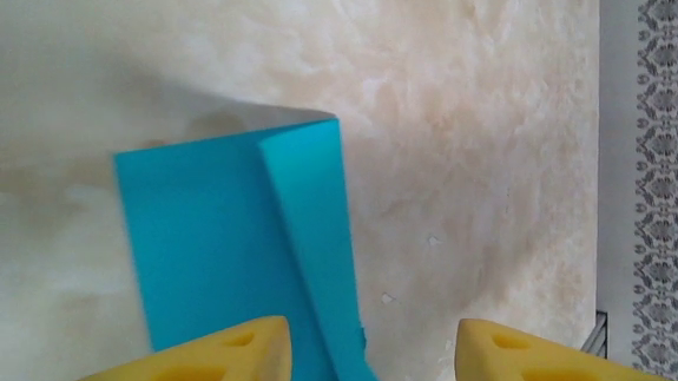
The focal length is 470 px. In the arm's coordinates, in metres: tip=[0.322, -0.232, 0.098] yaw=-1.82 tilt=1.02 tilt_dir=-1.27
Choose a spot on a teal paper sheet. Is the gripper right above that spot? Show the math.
Teal paper sheet: pixel (237, 219)
Spot straight below the gripper: (156, 282)
Offset right in the image ≈ 0.030 m
Offset up in the image ≈ 0.017 m
Image right, in the arm's axes = (cos(yaw), sin(yaw)) = (cos(-1.82), sin(-1.82)) = (-0.247, -0.969)
Image up, in the arm's axes = (-sin(yaw), cos(yaw)) = (0.969, -0.247)
Move = offset right * image right + offset up * image up = 0.030 * (-0.247, -0.969) + 0.017 * (0.969, -0.247) = (0.009, -0.033) m
New position = tip + move = (0.322, -0.232) + (0.009, -0.033) = (0.331, -0.265) m
Distance to move = sqrt(0.009^2 + (-0.033)^2) = 0.034 m
Lined up (within 0.02 m)? 0.034 >= 0.02, so no
